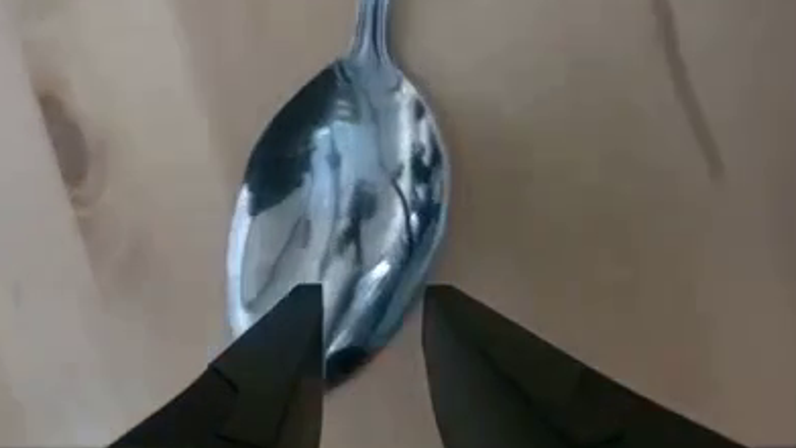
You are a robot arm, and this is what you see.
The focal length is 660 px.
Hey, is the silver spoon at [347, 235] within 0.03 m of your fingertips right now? yes
